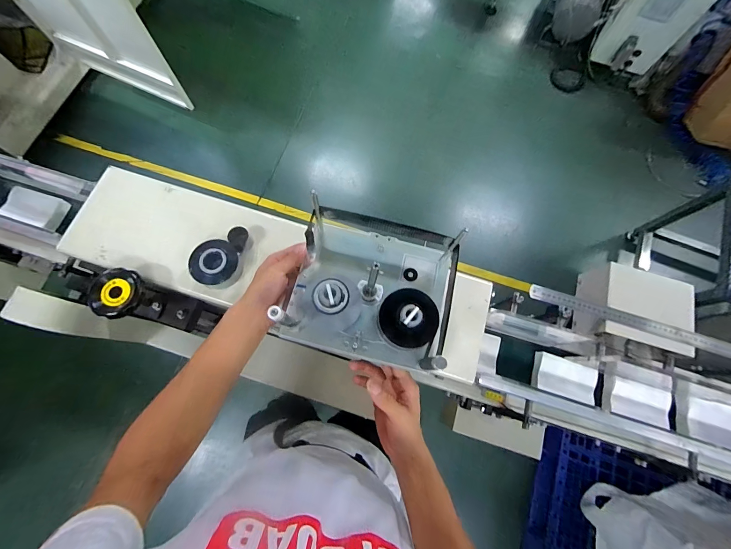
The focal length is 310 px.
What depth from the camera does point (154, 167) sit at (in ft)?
7.17

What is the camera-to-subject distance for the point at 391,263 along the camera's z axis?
467 millimetres

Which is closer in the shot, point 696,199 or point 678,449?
point 678,449

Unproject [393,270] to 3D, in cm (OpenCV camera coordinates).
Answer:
(4.2, -0.5, 46.1)

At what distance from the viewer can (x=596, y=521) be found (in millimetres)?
1183

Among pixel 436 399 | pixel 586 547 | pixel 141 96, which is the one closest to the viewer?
pixel 586 547

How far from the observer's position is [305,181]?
2134mm

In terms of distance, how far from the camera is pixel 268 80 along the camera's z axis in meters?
2.26

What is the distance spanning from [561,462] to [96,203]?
183.3 cm

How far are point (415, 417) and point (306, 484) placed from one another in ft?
0.51

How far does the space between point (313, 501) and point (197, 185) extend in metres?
2.17

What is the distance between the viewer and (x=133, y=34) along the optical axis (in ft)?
5.36

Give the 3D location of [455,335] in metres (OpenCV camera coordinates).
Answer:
(0.146, 0.099, 0.508)

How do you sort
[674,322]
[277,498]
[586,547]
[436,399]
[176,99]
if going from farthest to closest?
[176,99], [436,399], [586,547], [674,322], [277,498]

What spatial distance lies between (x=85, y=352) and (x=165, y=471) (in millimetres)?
2330

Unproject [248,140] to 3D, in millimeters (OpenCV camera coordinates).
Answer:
(-833, -956, 2241)

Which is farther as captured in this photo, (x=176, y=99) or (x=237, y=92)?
(x=237, y=92)

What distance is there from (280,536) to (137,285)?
1.311ft

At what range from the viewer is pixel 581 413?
65.9 cm

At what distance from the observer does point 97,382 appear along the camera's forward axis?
80.58 inches

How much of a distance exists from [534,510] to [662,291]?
116.3cm

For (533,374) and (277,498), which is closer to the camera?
(277,498)

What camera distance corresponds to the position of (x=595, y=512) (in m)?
1.19
